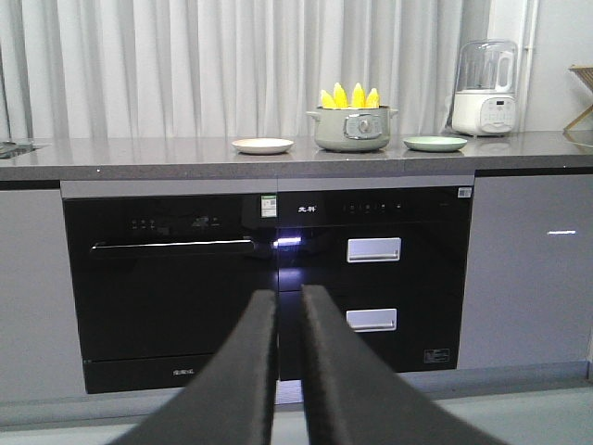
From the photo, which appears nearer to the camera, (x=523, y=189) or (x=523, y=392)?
(x=523, y=189)

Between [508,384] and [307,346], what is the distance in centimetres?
175.7

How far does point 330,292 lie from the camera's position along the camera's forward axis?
1.427m

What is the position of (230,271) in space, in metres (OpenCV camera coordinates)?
(-0.167, 0.202, 1.369)

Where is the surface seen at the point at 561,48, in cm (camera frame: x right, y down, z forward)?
(113.6, -64.1, 192.5)

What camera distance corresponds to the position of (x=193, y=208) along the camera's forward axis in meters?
1.315

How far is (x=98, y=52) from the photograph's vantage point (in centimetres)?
179.4

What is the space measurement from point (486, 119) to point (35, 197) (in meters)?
1.554

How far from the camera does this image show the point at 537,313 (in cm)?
151.7

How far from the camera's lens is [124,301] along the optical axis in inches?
53.35

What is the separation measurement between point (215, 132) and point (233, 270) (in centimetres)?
73.0

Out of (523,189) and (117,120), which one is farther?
(117,120)

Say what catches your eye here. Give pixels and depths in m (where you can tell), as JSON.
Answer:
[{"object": "pale green plate", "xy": [435, 143], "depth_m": 1.548}, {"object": "black oven", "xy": [168, 279], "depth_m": 1.352}, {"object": "counter", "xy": [140, 160]}, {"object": "grey-green pot", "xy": [352, 130], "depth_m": 1.383}]

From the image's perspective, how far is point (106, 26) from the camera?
1747 mm

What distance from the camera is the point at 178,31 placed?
177.2 cm

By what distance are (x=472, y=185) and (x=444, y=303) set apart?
38.7 cm

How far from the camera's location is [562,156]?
1371 mm

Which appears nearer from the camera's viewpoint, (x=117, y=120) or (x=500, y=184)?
(x=500, y=184)
